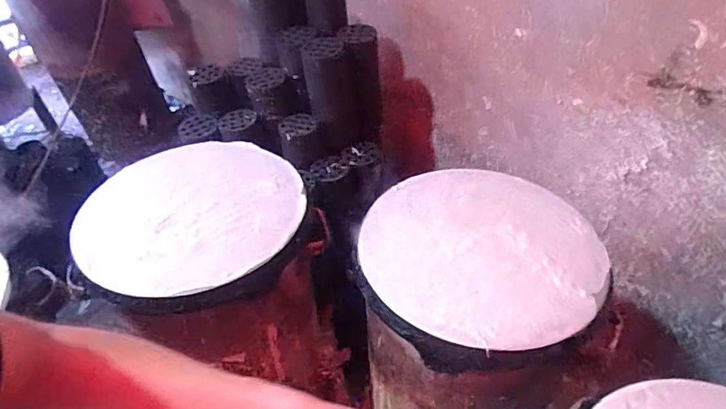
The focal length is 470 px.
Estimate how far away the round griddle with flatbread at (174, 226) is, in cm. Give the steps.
Opposite edges: (72, 261), (307, 196)
Physical span: about 42.0 cm
Apparent span = sqrt((307 - 72)^2 + (261 - 196)^2) = 244 px
Distance = focal length * physical span / apparent span = 470 * 42.0 / 244 = 80.9 cm
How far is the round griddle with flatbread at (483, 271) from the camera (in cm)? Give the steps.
Opposite edges: (354, 270), (611, 270)
Physical span: about 40.5 cm
Apparent span = 611 - 354 = 257 px
Distance = focal length * physical span / apparent span = 470 * 40.5 / 257 = 74.1 cm
